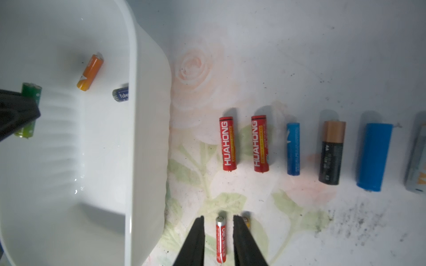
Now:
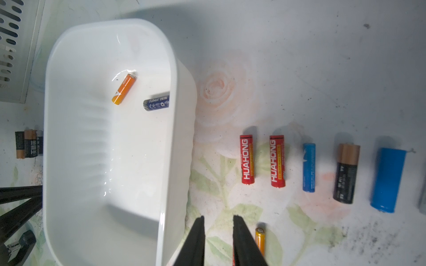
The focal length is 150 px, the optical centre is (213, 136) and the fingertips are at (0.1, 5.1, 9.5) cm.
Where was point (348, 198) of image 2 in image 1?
[334, 179]
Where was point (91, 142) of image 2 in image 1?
[56, 134]
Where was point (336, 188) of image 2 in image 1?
[321, 169]
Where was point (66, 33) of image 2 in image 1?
out of view
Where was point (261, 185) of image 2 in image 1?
[244, 172]
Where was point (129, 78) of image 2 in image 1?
[94, 59]
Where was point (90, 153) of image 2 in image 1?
[55, 146]
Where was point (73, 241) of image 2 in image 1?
[37, 246]
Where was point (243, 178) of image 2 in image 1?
[224, 164]
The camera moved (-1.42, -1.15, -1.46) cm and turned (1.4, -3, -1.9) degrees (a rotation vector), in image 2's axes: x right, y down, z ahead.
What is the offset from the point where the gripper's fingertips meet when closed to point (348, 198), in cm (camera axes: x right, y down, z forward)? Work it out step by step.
In image 1: (334, 179)
Lens distortion: small, but non-square pixels can throw off triangulation
Estimated depth ≈ 12.8 cm
Right of the camera ≈ 11.6 cm
Down from the camera ≈ 4.9 cm
From the fingertips = (right, down, depth) - fingertips = (11.6, 4.9, 12.8) - (0.1, 5.1, 9.5) = (11.5, -0.2, 3.3) cm
Between the fingers? no
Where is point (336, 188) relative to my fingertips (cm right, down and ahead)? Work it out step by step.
In image 1: (321, 169)
Lens distortion: small, but non-square pixels can throw off triangulation
Estimated depth ≈ 13.4 cm
Right of the camera ≈ 11.0 cm
Down from the camera ≈ 4.4 cm
From the fingertips = (right, down, depth) - fingertips = (11.0, 4.4, 13.4) - (0.1, 5.1, 9.5) = (10.9, -0.7, 3.9) cm
Between the fingers? no
